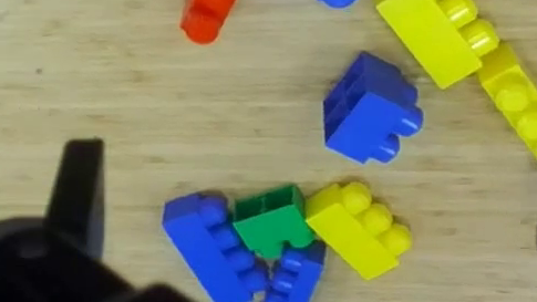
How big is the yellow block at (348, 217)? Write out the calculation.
Real size ≈ 10.3 cm
Endpoints: (321, 190), (395, 264)
Size in pixels = √((395 − 321)² + (264 − 190)²) = 105 px
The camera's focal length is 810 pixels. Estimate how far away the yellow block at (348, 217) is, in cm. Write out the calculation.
Depth = focal length × real size ÷ size in pixels = 810 × 10.3 ÷ 105 = 79.5 cm
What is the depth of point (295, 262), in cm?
79.8
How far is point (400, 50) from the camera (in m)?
0.682
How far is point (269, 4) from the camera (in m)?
0.677
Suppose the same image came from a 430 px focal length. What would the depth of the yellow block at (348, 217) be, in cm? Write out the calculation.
Depth = focal length × real size ÷ size in pixels = 430 × 10.3 ÷ 105 = 42.2 cm
